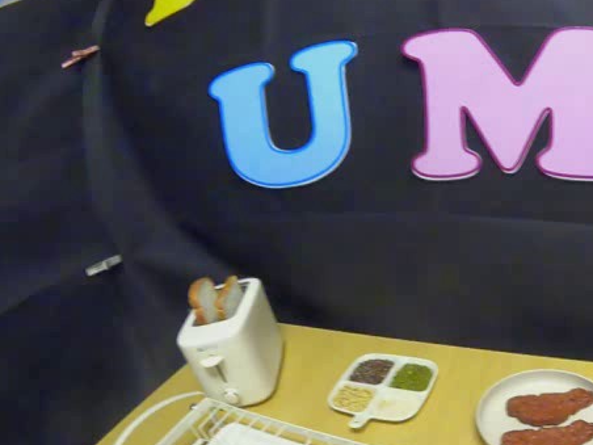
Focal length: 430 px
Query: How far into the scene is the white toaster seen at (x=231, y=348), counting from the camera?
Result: 0.631 m
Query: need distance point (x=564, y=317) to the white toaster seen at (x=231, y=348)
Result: 0.577 m
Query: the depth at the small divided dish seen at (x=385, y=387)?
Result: 0.608 m
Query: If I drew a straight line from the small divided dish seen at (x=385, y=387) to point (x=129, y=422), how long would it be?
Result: 0.502 m
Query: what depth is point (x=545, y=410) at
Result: 0.446 m
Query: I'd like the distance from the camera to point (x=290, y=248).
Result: 0.924 m
